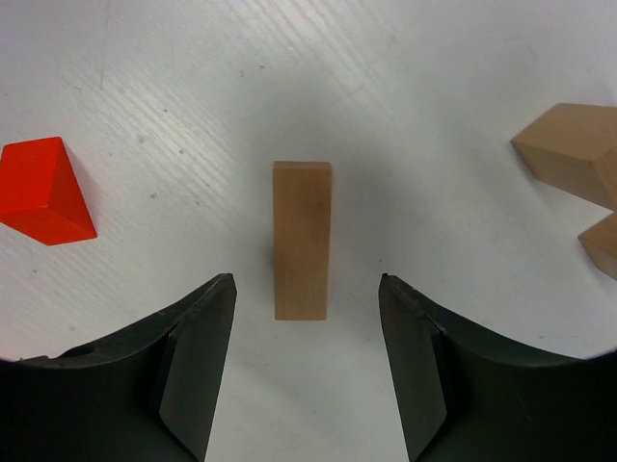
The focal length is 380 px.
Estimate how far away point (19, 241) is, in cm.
17.7
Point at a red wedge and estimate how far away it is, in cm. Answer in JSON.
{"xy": [43, 192], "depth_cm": 15.1}
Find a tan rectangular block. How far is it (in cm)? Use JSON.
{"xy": [301, 242], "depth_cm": 17.2}
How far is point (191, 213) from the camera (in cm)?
17.4
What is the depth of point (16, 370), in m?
0.042
